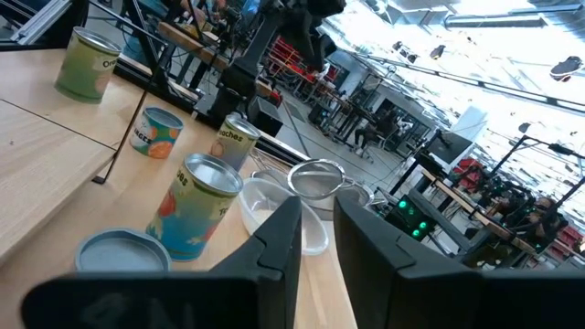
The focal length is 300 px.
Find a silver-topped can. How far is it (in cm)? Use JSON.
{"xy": [239, 133], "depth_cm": 48.9}
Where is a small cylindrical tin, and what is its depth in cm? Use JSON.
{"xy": [207, 184], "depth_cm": 27.3}
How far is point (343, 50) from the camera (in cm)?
521.3
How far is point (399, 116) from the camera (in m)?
5.143
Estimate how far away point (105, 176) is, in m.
0.350
